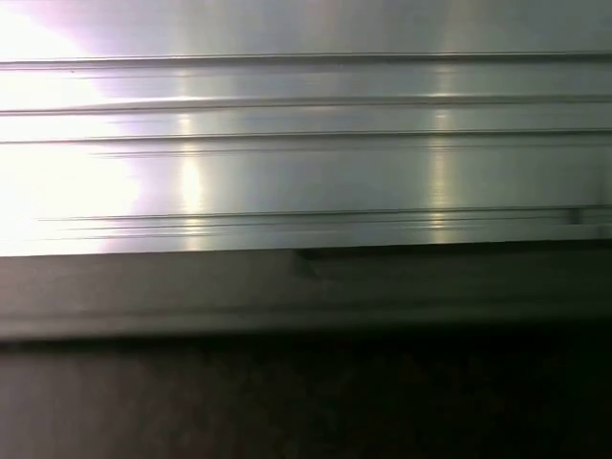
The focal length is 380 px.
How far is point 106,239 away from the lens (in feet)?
0.677

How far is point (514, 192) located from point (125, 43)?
0.738 feet

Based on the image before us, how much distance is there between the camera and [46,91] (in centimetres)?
19.3

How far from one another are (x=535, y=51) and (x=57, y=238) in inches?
10.83

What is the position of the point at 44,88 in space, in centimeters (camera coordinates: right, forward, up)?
(-13.4, 19.3, 7.6)

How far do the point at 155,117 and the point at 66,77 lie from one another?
0.160 feet

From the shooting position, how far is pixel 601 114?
0.208 meters

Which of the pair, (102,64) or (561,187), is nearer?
(102,64)

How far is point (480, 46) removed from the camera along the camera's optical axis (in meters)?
0.196

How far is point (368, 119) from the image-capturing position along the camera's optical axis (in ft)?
0.660

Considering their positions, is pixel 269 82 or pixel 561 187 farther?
pixel 561 187

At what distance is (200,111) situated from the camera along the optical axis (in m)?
0.197

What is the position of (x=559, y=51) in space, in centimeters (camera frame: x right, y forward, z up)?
(13.5, 19.8, 9.7)

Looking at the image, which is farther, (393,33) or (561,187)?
(561,187)

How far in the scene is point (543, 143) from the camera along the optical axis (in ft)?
0.696

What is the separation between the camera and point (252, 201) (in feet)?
0.675

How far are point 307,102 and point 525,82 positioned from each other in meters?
0.117

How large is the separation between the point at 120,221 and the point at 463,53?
0.202m

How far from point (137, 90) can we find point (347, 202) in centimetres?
12.5

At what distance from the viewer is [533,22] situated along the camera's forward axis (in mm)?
196

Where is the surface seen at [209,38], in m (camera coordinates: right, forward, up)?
(-0.048, 0.192, 0.100)
